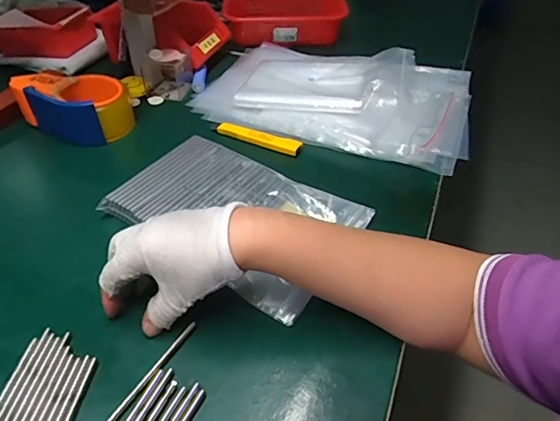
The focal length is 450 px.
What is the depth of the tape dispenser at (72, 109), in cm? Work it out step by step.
Edges: (18, 106), (133, 110)
Actual span ≈ 15.3 cm
Span in pixels = √((133 - 18)² + (110 - 106)²) = 115 px
Distance from the camera = focal length · actual span / span in pixels = 450 · 15.3 / 115 = 59.9 cm
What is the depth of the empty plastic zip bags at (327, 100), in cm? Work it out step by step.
Edges: (197, 95), (466, 156)
Actual span ≈ 38.6 cm
Span in pixels = √((466 - 197)² + (156 - 95)²) = 276 px
Distance from the camera = focal length · actual span / span in pixels = 450 · 38.6 / 276 = 62.9 cm
